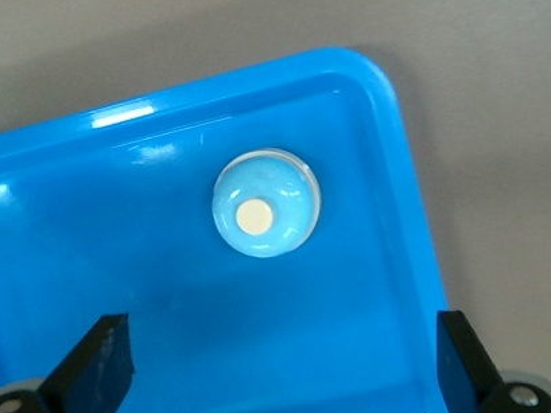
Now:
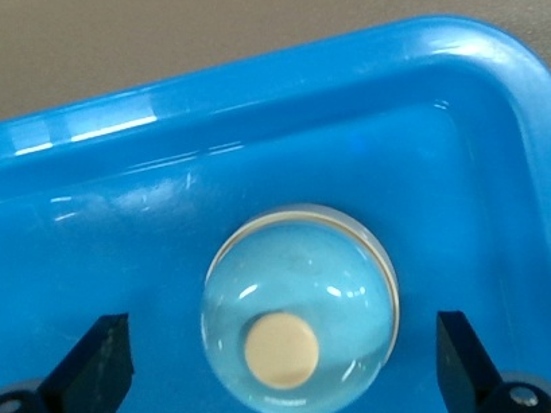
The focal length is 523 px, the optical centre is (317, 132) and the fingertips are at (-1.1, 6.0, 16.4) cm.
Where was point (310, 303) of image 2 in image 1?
[270, 196]
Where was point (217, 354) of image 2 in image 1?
[221, 220]
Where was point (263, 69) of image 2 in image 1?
[238, 77]
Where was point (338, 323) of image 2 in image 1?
[285, 206]
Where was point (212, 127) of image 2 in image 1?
[213, 107]
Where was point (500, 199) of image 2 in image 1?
[369, 142]
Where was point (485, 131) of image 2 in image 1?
[359, 105]
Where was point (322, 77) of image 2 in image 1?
[270, 81]
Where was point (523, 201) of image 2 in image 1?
[376, 141]
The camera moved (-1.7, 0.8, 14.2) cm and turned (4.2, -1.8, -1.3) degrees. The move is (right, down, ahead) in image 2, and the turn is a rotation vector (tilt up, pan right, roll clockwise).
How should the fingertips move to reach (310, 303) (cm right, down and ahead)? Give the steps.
Match in image 1: (270, 196)
Lens distortion: small
With the camera's turn undone = (270, 196) rotated by (-4.2, 1.8, 1.3) degrees = (284, 234)
Shift in y = 234 - 303 = -69 px
Pixels from centre = 234 - 132 = 102 px
Depth = (focal length * move down - pixels from centre * move ahead) / shift = (523 * 0.8 - 102 * 14.2) / (-69) = (418.4 - 1448.4) / (-69) = -1030 / (-69) = 14.9 cm
Right of the camera = (x - centre x) * depth / focal length = (310 - 317) * 14.9 / 523 = -0.2 cm
Down from the camera = (y - centre y) * depth / focal length = (303 - 132) * 14.9 / 523 = 4.9 cm
From the fingertips = (right, down, depth) - fingertips = (-0.2, 4.9, 14.9) - (-1.1, 6.0, 16.4) = (0.9, -1.1, -1.5) cm
Between the fingers? maybe
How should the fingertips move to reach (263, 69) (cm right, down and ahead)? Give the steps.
Match in image 1: (238, 77)
Lens distortion: small
With the camera's turn undone = (238, 77) rotated by (-4.2, 1.8, 1.3) degrees = (256, 114)
Shift in y = 114 - 69 = 45 px
Pixels from centre = 114 - 132 = -18 px
Depth = (focal length * move down - pixels from centre * move ahead) / shift = (523 * 0.8 - (-18) * 14.2) / 45 = (418.4 - (-255.6)) / 45 = 674 / 45 = 15.0 cm
Right of the camera = (x - centre x) * depth / focal length = (263 - 317) * 15.0 / 523 = -1.5 cm
Down from the camera = (y - centre y) * depth / focal length = (69 - 132) * 15.0 / 523 = -1.8 cm
From the fingertips = (right, down, depth) - fingertips = (-1.5, -1.8, 15.0) - (-1.1, 6.0, 16.4) = (-0.4, -7.8, -1.4) cm
Between the fingers? no
